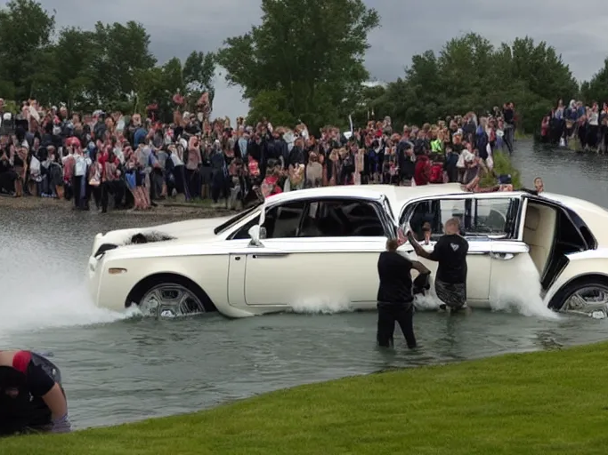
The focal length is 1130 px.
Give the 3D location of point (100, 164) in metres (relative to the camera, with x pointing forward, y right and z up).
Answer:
(27.77, -5.04, 1.55)

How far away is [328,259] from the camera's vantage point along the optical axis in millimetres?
12978

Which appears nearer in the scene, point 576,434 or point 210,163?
point 576,434

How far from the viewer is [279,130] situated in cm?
2950

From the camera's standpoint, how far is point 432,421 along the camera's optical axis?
27.0ft

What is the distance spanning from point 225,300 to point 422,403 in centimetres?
462

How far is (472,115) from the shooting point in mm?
32404

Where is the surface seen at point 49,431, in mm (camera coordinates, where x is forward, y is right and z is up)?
(7197, -1630, -1308)

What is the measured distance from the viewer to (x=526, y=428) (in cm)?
785

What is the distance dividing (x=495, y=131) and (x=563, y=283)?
933 inches

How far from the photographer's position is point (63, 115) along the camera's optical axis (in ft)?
105

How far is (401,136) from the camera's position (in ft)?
99.2

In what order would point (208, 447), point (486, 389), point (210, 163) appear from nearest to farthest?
1. point (208, 447)
2. point (486, 389)
3. point (210, 163)

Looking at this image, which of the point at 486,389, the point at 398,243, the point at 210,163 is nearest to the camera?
the point at 486,389

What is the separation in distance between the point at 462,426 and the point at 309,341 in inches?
180

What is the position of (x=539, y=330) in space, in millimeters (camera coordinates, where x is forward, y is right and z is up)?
(12836, 2687, -1171)

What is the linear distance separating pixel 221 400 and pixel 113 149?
18.8m

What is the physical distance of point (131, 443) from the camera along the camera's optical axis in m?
7.80

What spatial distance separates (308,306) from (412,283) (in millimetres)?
1373

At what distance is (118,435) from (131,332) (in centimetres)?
474

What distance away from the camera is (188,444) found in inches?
304

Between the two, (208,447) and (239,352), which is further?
(239,352)

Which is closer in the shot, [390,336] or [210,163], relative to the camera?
[390,336]
